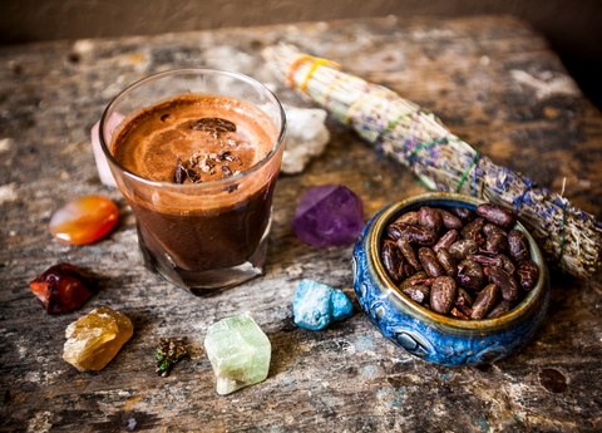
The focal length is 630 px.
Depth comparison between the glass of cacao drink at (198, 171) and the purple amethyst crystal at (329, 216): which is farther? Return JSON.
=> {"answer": "purple amethyst crystal"}
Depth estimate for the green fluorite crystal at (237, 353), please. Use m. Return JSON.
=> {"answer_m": 0.297}
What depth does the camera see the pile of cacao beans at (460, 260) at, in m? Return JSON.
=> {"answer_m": 0.315}
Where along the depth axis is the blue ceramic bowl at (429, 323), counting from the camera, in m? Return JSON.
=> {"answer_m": 0.283}
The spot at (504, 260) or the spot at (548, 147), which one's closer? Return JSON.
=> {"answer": "spot at (504, 260)"}
